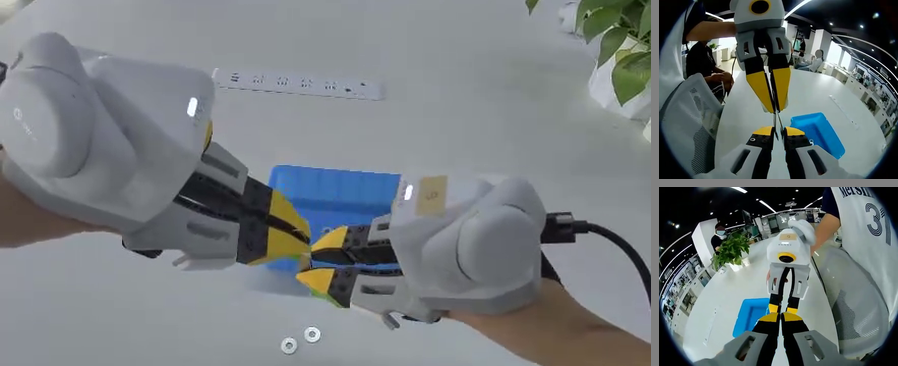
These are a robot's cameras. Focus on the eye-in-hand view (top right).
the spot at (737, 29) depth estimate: 3.2 inches.
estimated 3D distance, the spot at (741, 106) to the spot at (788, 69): 9.7 inches.
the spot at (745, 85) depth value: 14.9 inches.
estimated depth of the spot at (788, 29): 125.4 inches.
